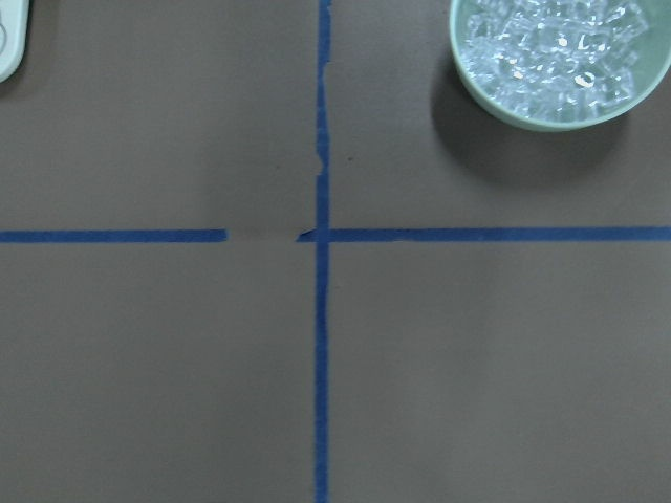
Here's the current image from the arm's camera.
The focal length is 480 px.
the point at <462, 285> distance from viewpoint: 13.5 inches
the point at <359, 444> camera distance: 13.5 inches
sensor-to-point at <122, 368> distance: 14.3 inches
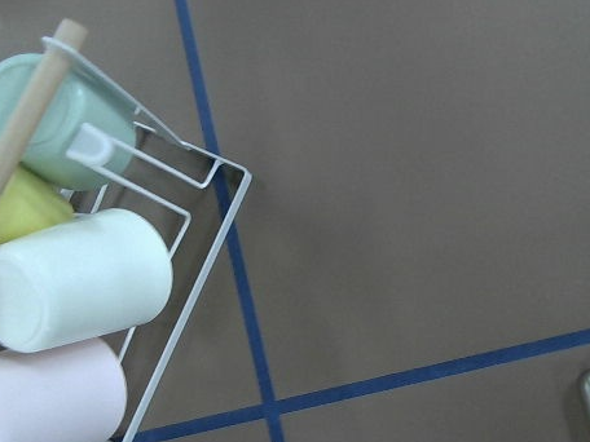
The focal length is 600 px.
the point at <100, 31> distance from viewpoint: 19.9 inches
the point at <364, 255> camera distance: 17.1 inches
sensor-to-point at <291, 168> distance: 17.9 inches
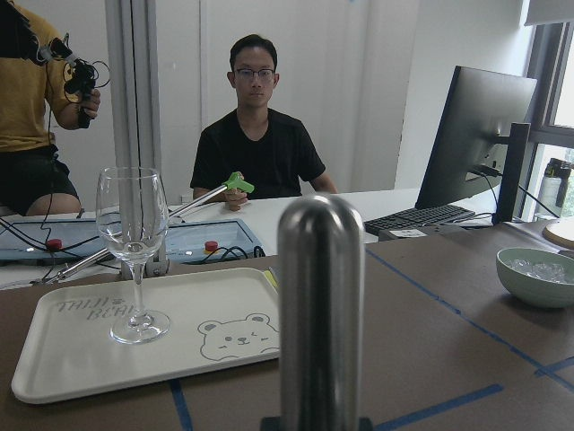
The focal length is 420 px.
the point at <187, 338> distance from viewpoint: 19.7 inches
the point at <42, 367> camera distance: 17.1 inches
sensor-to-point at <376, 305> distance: 23.6 inches
